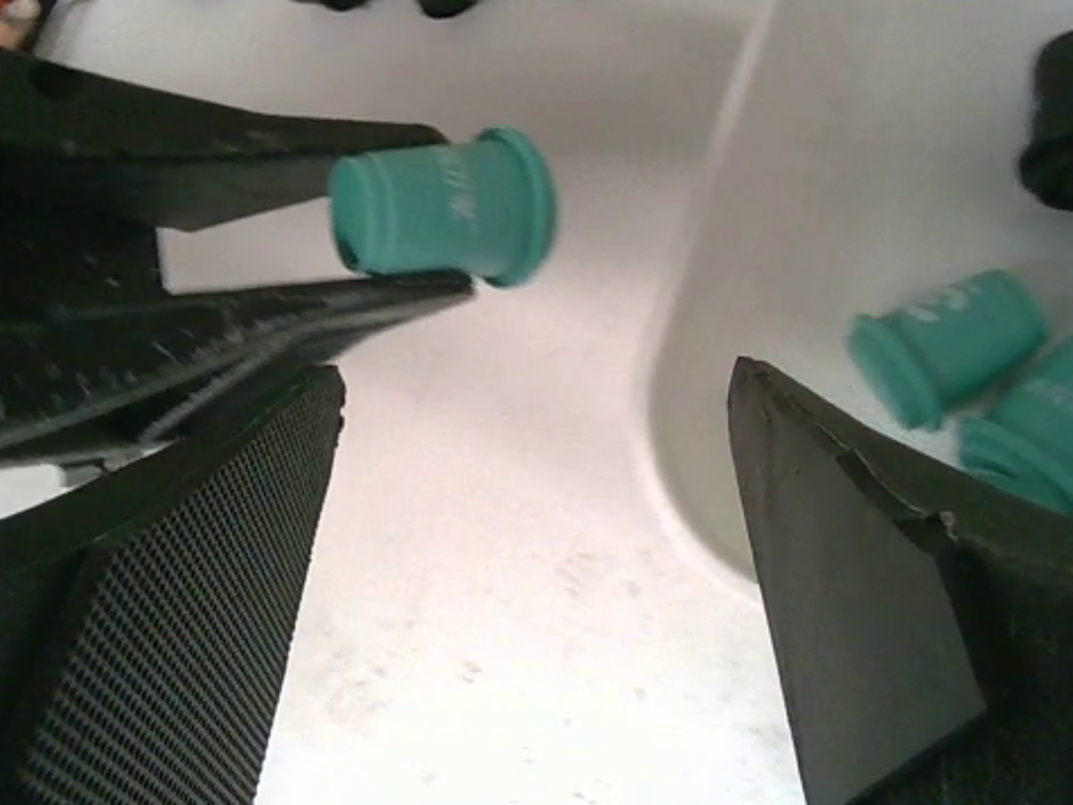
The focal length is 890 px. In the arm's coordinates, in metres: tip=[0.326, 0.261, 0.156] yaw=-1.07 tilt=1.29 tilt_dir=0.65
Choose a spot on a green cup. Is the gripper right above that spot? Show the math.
Green cup: at (470, 208)
Going straight down, the gripper lands at: (659, 464)
Gap right in the picture ≈ -0.015 m
Gap up in the picture ≈ 0.044 m
Picture right, in the arm's axes = (cos(yaw), sin(yaw)) = (cos(-1.07), sin(-1.07)) = (0.480, -0.877)
Picture up, in the arm's axes = (-sin(yaw), cos(yaw)) = (0.877, 0.480)
Move = gap right * picture right + gap up * picture up = -0.015 * (0.480, -0.877) + 0.044 * (0.877, 0.480) = (0.031, 0.034) m
Target = tip + move = (0.326, 0.261) + (0.031, 0.034) = (0.357, 0.295) m
Distance to move = sqrt(0.031^2 + 0.034^2) = 0.046 m
Lined up (within 0.02 m)? 0.046 >= 0.02, so no
